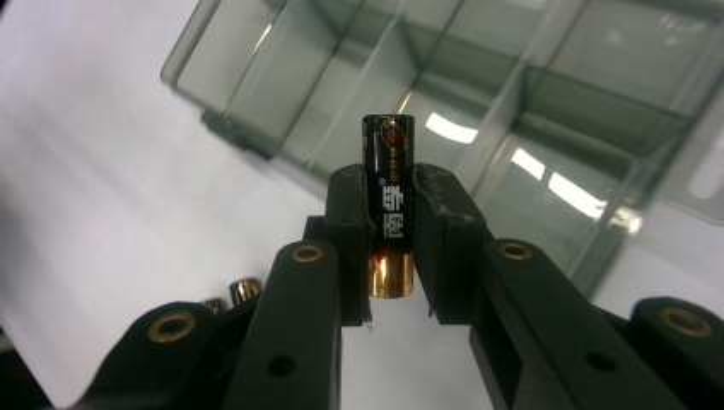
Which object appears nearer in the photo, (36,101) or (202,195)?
(202,195)

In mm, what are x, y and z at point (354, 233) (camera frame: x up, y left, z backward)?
(-6, 1, -74)

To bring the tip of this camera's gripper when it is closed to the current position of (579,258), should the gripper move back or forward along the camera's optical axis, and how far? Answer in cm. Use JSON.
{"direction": "forward", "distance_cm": 2.4}

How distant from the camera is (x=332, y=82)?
188 millimetres

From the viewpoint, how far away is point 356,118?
14.4 centimetres

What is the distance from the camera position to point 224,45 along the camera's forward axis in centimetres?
18.7

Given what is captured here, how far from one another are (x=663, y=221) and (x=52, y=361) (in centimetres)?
33.4

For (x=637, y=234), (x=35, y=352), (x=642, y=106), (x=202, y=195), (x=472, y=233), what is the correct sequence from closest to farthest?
(x=472, y=233) → (x=642, y=106) → (x=637, y=234) → (x=202, y=195) → (x=35, y=352)

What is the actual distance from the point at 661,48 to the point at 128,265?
282 mm

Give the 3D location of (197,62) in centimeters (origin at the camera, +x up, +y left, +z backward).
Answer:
(6.9, 8.0, -17.9)

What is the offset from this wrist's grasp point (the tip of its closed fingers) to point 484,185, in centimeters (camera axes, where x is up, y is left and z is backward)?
(1.5, -4.2, -4.1)

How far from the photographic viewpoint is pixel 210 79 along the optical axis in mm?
186

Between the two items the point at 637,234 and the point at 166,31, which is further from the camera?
the point at 166,31

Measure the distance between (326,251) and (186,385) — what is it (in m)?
0.032

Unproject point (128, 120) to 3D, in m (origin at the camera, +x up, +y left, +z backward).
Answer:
(0.055, 0.153, -0.242)

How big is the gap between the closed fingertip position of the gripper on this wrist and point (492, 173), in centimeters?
6.3

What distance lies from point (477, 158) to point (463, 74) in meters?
0.040

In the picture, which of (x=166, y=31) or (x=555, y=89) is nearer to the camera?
(x=555, y=89)

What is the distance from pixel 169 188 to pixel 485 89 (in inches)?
7.12

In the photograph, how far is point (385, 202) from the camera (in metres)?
0.092

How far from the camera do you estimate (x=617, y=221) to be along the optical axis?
13.4 centimetres

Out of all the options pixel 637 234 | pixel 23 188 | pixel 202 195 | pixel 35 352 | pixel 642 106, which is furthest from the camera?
pixel 23 188

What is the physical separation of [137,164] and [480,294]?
23.2 centimetres

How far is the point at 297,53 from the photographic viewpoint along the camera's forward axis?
0.558ft

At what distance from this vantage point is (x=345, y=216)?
77 millimetres

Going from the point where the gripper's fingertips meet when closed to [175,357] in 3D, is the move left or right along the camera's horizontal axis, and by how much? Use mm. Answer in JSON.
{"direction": "left", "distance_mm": 35}

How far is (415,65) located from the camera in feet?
0.530
